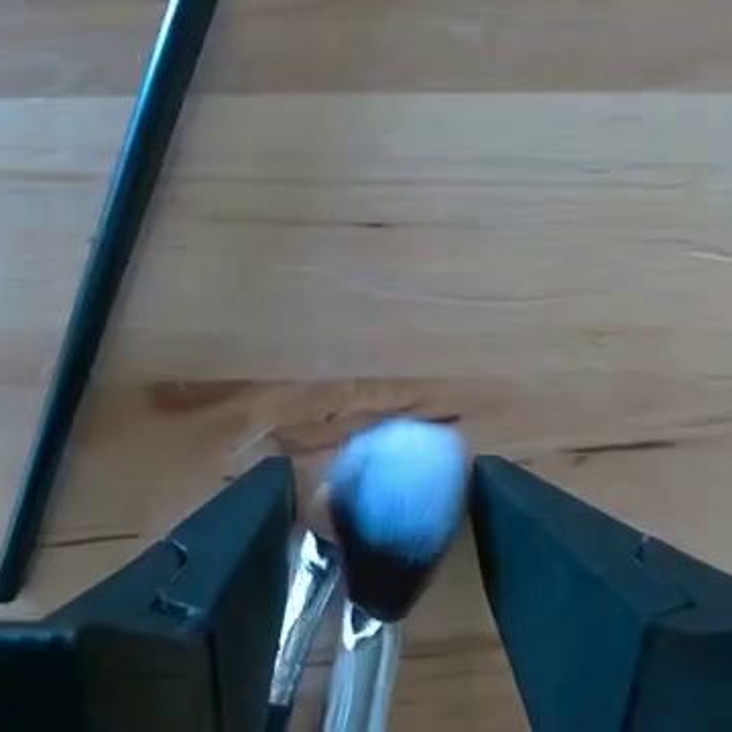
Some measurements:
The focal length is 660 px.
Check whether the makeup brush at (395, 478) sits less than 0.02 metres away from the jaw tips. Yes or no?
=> Yes
